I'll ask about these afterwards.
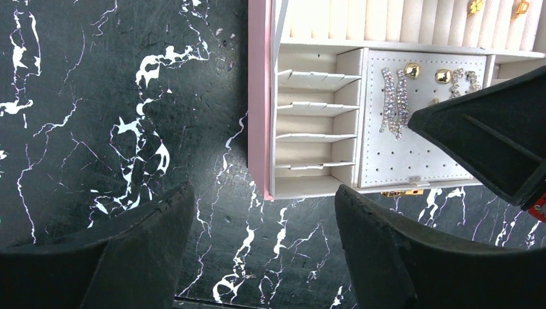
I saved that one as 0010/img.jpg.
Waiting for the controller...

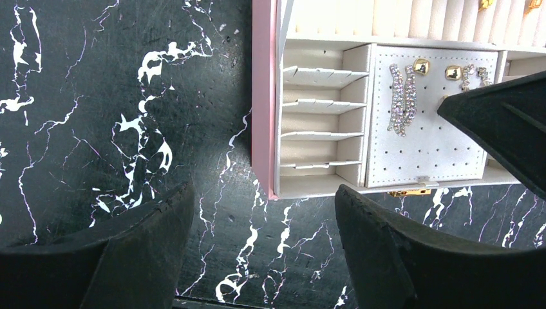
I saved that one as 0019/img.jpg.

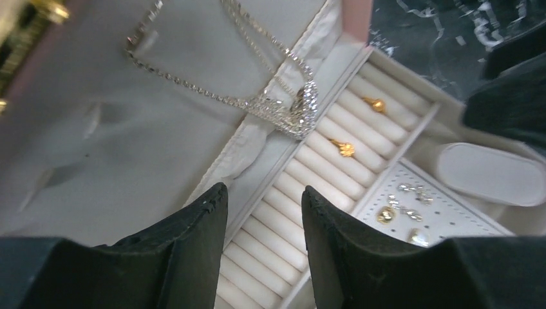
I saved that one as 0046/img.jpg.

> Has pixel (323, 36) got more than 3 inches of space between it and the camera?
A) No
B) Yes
B)
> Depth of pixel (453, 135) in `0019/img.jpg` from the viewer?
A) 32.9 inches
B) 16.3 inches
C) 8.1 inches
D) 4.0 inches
C)
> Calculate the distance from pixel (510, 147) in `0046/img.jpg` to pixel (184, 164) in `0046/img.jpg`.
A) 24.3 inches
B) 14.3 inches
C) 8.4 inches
C)
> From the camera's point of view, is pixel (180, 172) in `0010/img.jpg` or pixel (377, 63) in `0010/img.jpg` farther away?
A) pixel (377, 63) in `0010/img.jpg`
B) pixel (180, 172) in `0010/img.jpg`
B)
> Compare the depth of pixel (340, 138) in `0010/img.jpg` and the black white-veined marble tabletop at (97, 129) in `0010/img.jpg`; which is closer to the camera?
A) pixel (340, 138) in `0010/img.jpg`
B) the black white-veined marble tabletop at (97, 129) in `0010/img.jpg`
A)
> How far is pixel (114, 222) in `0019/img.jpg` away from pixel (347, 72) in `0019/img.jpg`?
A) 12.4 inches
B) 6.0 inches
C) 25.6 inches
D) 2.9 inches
B)
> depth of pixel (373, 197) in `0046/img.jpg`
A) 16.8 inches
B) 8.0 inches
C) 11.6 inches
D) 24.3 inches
B)
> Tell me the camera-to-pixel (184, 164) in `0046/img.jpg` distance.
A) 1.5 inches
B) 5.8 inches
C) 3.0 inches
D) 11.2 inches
B)
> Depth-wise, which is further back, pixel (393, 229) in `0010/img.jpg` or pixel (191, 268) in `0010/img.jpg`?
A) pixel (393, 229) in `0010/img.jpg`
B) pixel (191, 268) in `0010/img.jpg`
B)
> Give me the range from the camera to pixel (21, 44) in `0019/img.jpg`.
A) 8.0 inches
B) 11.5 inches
A)
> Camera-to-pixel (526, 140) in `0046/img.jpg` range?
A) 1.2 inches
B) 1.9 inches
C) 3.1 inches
C)
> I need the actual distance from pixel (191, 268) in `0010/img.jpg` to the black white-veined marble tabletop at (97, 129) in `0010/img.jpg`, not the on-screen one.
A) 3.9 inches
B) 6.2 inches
B)
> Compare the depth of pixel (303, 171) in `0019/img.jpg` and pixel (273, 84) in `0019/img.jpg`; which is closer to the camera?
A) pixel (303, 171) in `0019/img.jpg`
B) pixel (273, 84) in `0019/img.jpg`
B)
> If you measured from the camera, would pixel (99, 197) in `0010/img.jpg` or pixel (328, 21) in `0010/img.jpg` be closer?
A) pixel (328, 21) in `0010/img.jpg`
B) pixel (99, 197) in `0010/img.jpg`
A)
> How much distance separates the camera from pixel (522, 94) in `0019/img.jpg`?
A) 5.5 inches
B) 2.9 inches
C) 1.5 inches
A)
